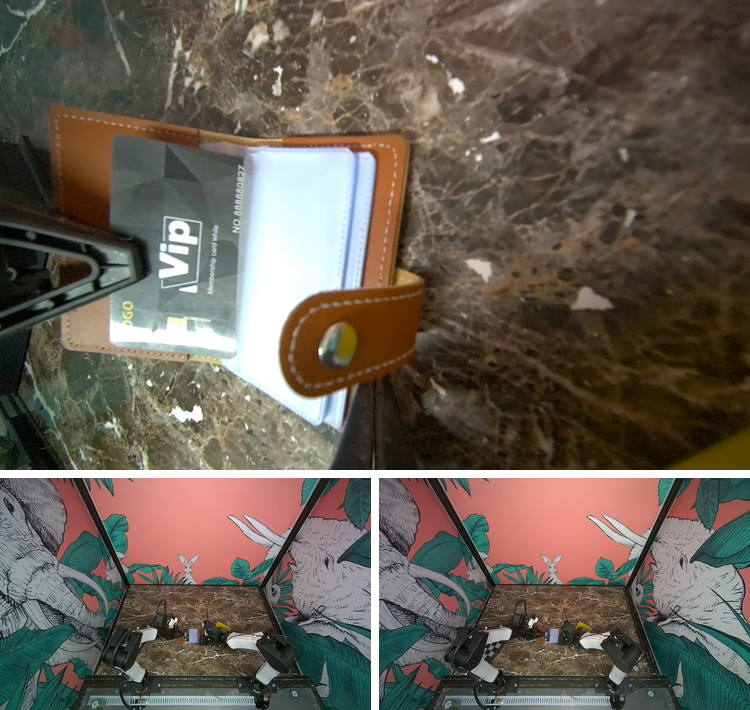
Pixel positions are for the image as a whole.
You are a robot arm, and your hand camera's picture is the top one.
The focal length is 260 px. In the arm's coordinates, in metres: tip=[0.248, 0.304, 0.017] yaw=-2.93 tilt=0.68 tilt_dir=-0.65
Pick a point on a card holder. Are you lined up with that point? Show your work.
Card holder: at (77, 162)
Going straight down, the gripper lands at: (375, 387)
Error right in the image ≈ -0.119 m
Error up in the image ≈ 0.085 m
Image right, in the arm's axes = (cos(yaw), sin(yaw)) = (cos(-2.93), sin(-2.93)) = (-0.978, -0.210)
Image up, in the arm's axes = (-sin(yaw), cos(yaw)) = (0.210, -0.978)
Move = error right · image right + error up · image up = -0.119 · (-0.978, -0.210) + 0.085 · (0.210, -0.978) = (0.134, -0.058) m
Target = tip + move = (0.248, 0.304) + (0.134, -0.058) = (0.382, 0.246) m
Distance to move = √(0.134² + (-0.058)²) = 0.146 m
Lined up (within 0.02 m)? 0.146 ≥ 0.02, so no
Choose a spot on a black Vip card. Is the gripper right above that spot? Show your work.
Black Vip card: at (173, 244)
Going straight down, the gripper lands at: (375, 387)
Error right in the image ≈ -0.082 m
Error up in the image ≈ 0.051 m
Image right, in the arm's axes = (cos(yaw), sin(yaw)) = (cos(-2.93), sin(-2.93)) = (-0.978, -0.210)
Image up, in the arm's axes = (-sin(yaw), cos(yaw)) = (0.210, -0.978)
Move = error right · image right + error up · image up = -0.082 · (-0.978, -0.210) + 0.051 · (0.210, -0.978) = (0.091, -0.033) m
Target = tip + move = (0.248, 0.304) + (0.091, -0.033) = (0.339, 0.271) m
Distance to move = √(0.091² + (-0.033)²) = 0.097 m
Lined up (within 0.02 m)? 0.097 ≥ 0.02, so no
